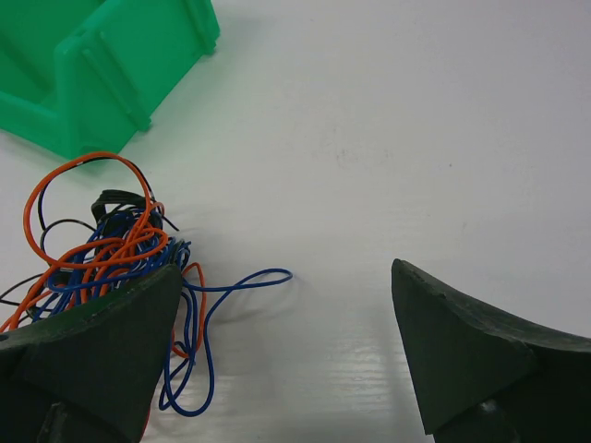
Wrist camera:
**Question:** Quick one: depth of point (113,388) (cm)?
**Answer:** 9.5

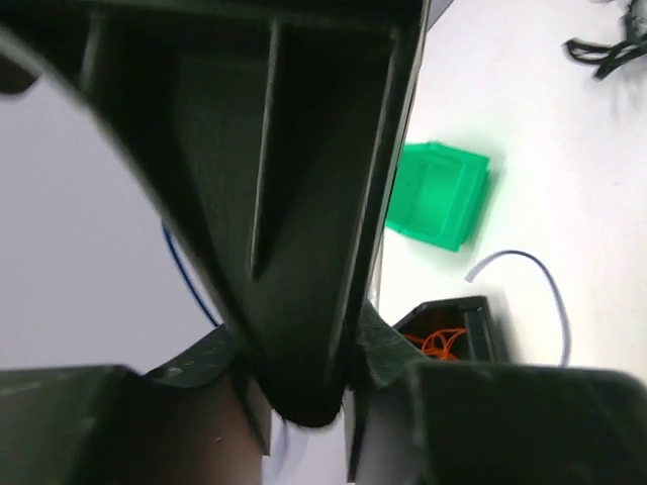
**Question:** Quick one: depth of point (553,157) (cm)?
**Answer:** 40.5

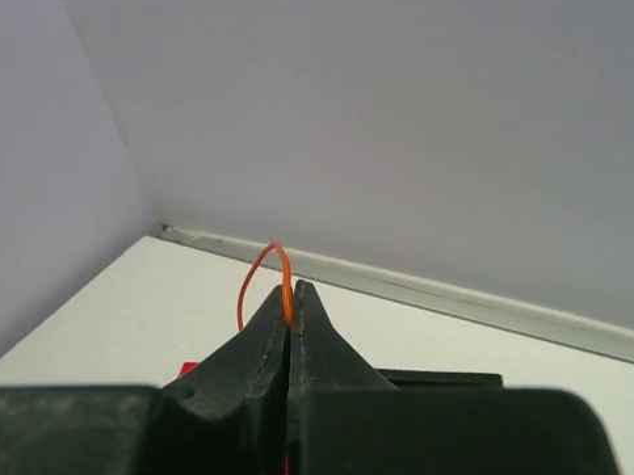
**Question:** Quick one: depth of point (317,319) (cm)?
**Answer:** 11.3

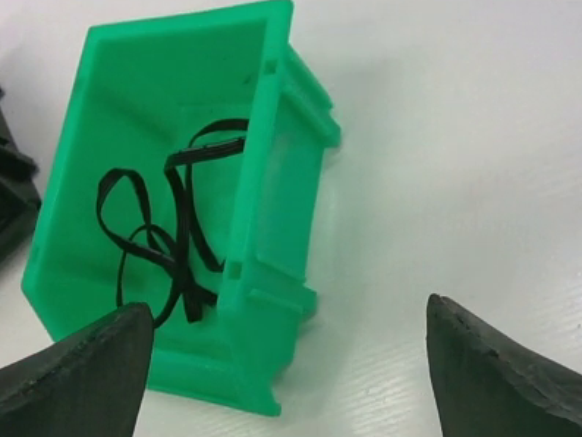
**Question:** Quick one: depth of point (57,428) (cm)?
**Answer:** 9.4

